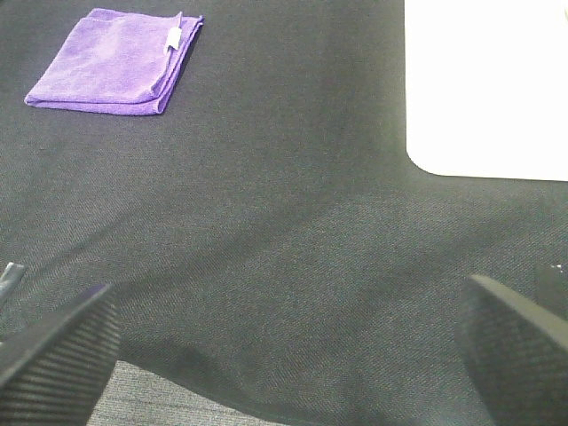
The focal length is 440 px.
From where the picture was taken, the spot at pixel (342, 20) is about 0.552 m away.
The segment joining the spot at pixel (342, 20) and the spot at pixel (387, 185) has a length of 0.253 m.
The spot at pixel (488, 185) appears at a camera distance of 0.401 m.
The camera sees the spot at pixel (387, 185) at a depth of 0.408 m.
